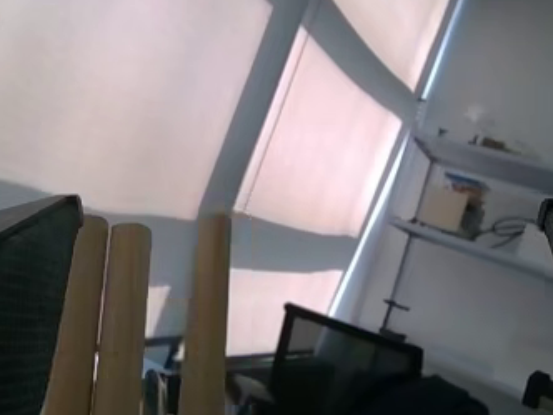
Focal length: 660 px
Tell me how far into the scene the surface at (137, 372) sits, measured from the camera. 11.2 cm
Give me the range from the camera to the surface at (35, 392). 8.7 cm
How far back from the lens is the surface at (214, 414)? 10.0 cm
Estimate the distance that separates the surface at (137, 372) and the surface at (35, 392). 2.6 cm
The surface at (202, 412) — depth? 9.9 cm
